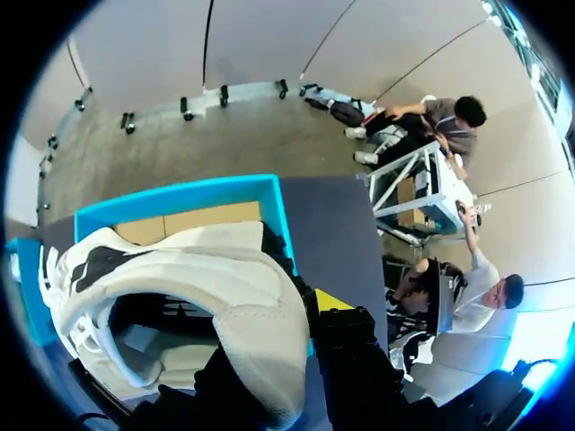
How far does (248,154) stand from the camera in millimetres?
1201

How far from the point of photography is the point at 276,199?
275mm

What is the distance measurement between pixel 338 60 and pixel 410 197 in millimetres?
1214

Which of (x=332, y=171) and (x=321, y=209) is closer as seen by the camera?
(x=321, y=209)

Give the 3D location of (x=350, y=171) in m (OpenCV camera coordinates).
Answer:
(0.429, -0.421, 1.516)

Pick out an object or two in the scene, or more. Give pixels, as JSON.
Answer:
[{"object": "white sneaker", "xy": [180, 282]}]

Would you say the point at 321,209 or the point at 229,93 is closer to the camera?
the point at 321,209

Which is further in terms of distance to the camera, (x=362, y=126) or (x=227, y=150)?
(x=362, y=126)

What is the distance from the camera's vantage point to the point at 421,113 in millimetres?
1107

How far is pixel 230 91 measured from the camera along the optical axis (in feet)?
3.971

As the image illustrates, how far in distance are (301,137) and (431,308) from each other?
57.25 inches

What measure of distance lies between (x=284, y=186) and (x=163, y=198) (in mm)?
271

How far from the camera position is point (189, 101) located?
3.516ft

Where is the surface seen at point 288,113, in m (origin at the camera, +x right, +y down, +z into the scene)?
(-0.091, -0.886, 1.379)

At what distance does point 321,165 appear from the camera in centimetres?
140.7

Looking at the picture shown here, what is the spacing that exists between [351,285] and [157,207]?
0.474m

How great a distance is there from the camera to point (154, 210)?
0.889 feet

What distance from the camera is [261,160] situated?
123.2 centimetres
